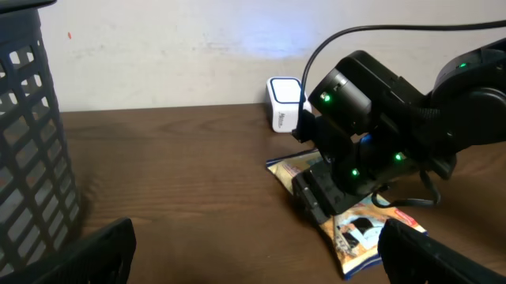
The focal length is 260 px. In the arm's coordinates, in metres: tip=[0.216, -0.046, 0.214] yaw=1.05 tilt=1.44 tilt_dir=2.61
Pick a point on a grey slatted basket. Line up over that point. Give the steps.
Grey slatted basket: at (39, 193)
Where the gripper would land: below the picture
Offset right in the picture ≈ -0.195 m
Offset up in the picture ≈ 0.112 m
Picture right, in the arm's axes = (cos(yaw), sin(yaw)) = (cos(1.05), sin(1.05)) = (0.498, 0.867)
Picture up, in the arm's axes = (-sin(yaw), cos(yaw)) = (-0.867, 0.498)
Move = offset right × picture right + offset up × picture up = -0.195 × (0.498, 0.867) + 0.112 × (-0.867, 0.498) = (-0.194, -0.113) m
New position = tip + move = (0.216, -0.046) + (-0.194, -0.113) = (0.022, -0.159) m
Length of the move = √((-0.194)² + (-0.113)²) = 0.225 m
Lined up before the move (within 0.02 m)? 0.225 ≥ 0.02, so no
